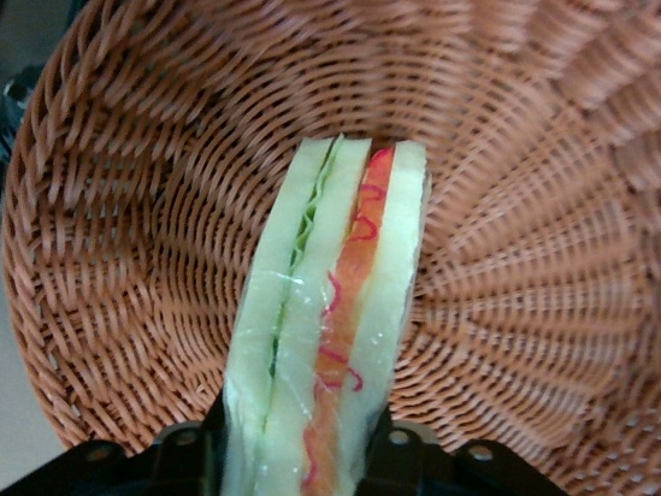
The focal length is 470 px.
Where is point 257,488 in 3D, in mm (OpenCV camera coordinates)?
(-19, 62, 120)

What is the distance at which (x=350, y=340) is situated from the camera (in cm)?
13.7

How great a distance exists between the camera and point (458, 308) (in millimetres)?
200

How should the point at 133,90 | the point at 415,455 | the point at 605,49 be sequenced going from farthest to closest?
the point at 133,90, the point at 605,49, the point at 415,455

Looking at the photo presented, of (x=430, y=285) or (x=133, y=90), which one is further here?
(x=430, y=285)

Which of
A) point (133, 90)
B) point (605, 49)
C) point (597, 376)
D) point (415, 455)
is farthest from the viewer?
point (597, 376)

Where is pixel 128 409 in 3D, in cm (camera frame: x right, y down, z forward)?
(-9.4, 7.6, 21.9)

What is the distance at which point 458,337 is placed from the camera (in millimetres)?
204

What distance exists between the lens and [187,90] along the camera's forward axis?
0.616ft

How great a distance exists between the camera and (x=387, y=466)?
4.05 inches

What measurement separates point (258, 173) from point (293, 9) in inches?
2.60

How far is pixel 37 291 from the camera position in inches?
7.62

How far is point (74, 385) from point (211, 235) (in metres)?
0.088

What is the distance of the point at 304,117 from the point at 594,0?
10.8 cm

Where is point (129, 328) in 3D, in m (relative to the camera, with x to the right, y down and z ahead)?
(-0.095, 0.038, 0.221)

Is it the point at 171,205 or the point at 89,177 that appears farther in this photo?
the point at 171,205

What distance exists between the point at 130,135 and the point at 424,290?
13.6 cm

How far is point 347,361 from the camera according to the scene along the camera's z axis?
13.4cm

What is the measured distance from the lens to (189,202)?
211mm

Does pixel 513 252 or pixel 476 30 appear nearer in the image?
pixel 476 30

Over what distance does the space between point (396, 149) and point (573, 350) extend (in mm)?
115

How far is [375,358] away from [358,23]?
124 mm

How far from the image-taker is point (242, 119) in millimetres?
199
